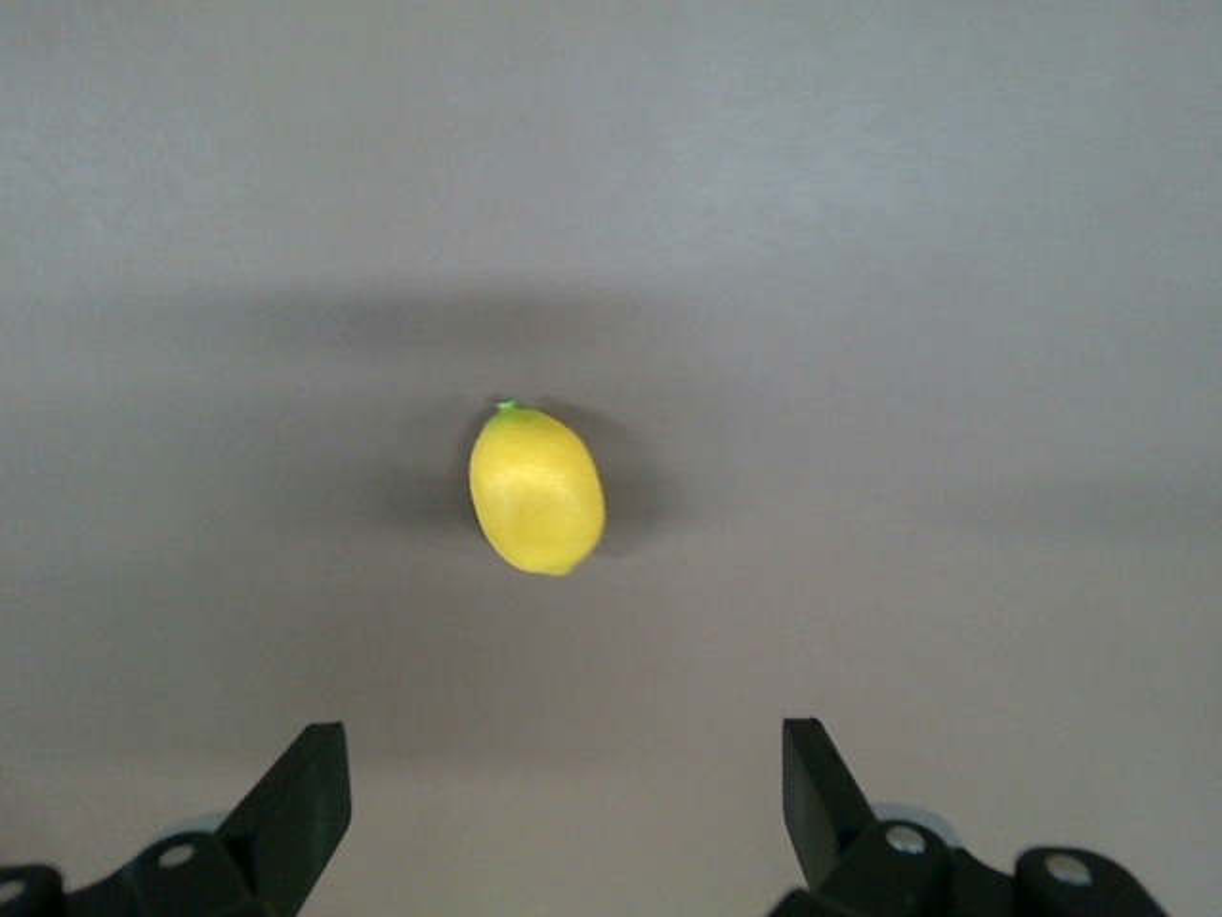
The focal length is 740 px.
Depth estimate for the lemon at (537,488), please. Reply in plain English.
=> The lemon at (537,488) lies at roughly 351 mm from the camera.
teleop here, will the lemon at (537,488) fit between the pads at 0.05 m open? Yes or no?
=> no
